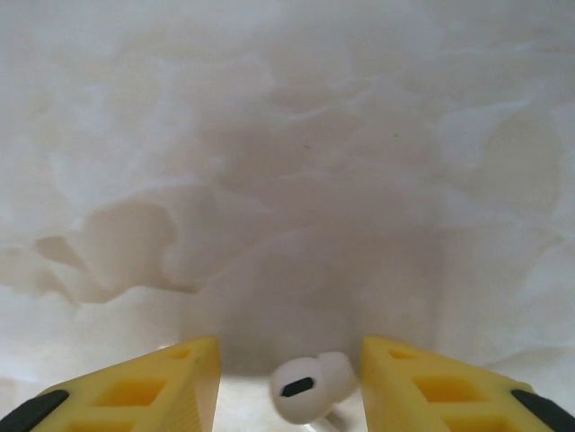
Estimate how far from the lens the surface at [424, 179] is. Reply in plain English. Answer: Approximately 0.087 m.
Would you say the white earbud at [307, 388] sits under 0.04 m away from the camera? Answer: No.
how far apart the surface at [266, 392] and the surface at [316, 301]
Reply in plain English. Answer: Approximately 0.031 m.
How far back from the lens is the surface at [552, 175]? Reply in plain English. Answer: I'd say 0.084 m.
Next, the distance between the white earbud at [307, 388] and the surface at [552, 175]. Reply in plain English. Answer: I get 0.079 m.
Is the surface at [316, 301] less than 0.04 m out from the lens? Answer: No.
